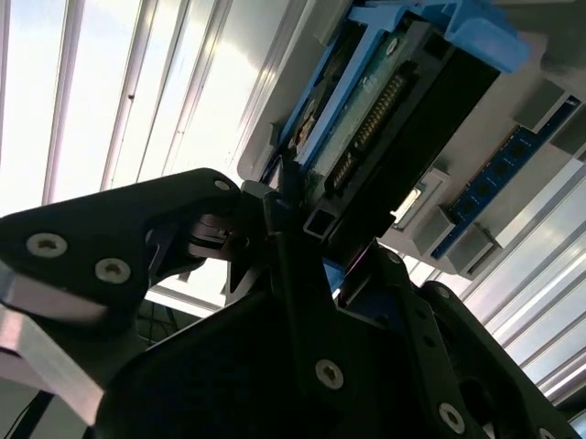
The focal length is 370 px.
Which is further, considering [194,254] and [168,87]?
[168,87]

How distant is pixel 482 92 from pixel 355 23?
3.54 inches

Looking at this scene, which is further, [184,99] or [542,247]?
[542,247]

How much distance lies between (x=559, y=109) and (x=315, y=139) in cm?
17.3

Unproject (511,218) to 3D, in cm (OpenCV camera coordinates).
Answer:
(17.1, 0.0, 28.1)

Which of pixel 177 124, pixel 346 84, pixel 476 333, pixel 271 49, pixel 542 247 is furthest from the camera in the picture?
pixel 542 247

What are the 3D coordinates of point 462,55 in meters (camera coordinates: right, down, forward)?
(0.039, -0.037, 0.083)

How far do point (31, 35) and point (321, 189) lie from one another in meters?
0.230

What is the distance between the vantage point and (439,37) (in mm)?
85

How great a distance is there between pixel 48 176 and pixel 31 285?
25.9 cm

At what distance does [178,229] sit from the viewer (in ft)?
0.318

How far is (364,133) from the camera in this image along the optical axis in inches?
3.95

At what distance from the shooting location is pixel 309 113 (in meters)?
0.175

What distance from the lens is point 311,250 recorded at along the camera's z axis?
0.096m

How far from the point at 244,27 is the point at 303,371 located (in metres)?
0.216

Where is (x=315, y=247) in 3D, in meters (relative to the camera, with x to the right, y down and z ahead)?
(0.006, 0.008, 0.098)

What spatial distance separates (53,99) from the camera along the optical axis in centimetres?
24.3

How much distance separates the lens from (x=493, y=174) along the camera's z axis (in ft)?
0.808

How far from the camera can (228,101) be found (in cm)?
24.4

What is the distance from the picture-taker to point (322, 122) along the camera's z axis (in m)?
0.137

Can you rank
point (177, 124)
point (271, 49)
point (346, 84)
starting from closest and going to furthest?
1. point (346, 84)
2. point (271, 49)
3. point (177, 124)

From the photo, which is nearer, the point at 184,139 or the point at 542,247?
the point at 184,139
